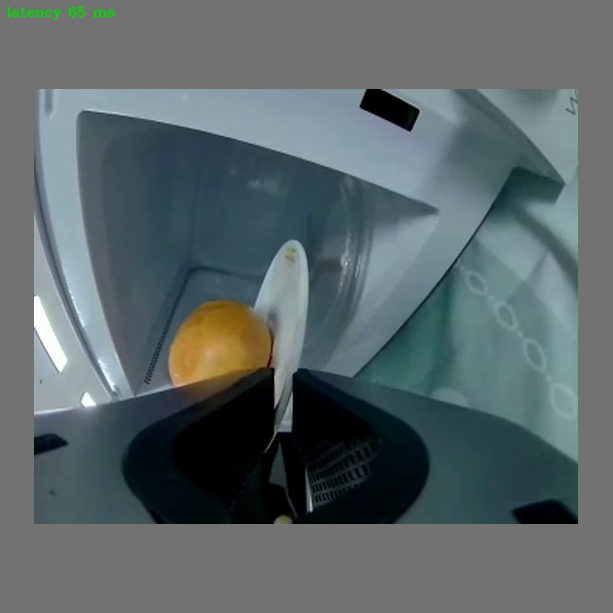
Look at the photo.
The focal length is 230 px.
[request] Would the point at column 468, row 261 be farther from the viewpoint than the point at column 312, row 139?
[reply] Yes
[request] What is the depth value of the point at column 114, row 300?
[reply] 144 mm
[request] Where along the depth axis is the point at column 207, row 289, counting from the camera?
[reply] 411 mm
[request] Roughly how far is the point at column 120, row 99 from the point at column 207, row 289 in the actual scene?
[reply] 382 mm
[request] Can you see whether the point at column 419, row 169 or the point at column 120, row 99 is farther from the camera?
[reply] The point at column 419, row 169
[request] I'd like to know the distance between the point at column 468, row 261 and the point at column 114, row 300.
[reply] 248 mm
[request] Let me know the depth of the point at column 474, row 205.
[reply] 103 mm
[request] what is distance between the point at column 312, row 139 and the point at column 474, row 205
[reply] 94 mm
